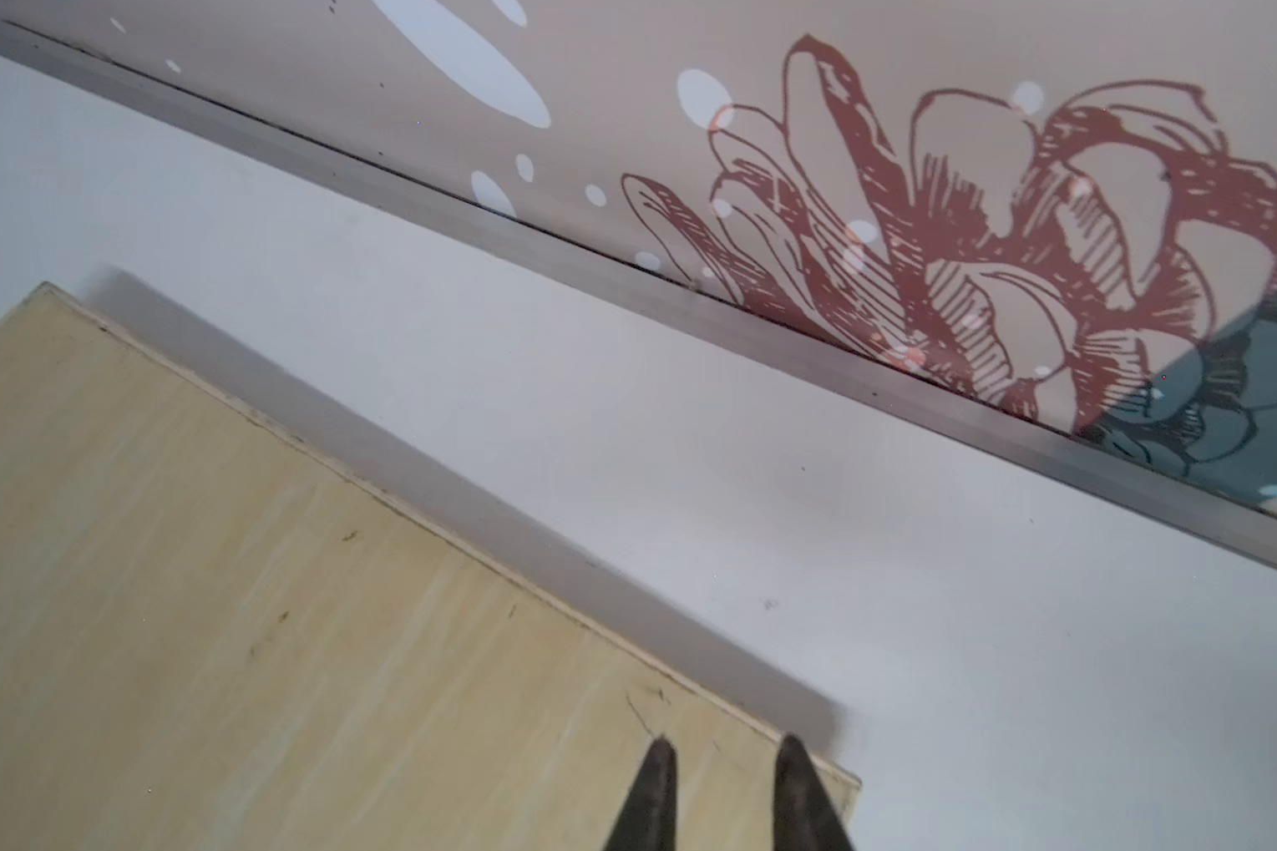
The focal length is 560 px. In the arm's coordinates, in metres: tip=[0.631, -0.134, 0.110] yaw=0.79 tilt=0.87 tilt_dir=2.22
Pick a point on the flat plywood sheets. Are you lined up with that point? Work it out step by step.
Flat plywood sheets: pixel (269, 648)
Where the gripper would land if it went straight down: (675, 729)
Offset right in the image ≈ -0.122 m
Offset up in the image ≈ 0.022 m
Image right, in the arm's axes = (cos(yaw), sin(yaw)) = (cos(0.79), sin(0.79)) = (0.704, 0.710)
Image up, in the arm's axes = (-sin(yaw), cos(yaw)) = (-0.710, 0.704)
Move = offset right * image right + offset up * image up = -0.122 * (0.704, 0.710) + 0.022 * (-0.710, 0.704) = (-0.102, -0.071) m
Goal = tip + move = (0.631, -0.134) + (-0.102, -0.071) = (0.529, -0.205) m
Length of the move = sqrt((-0.102)^2 + (-0.071)^2) = 0.124 m
Lined up (within 0.02 m)? 0.124 >= 0.02, so no
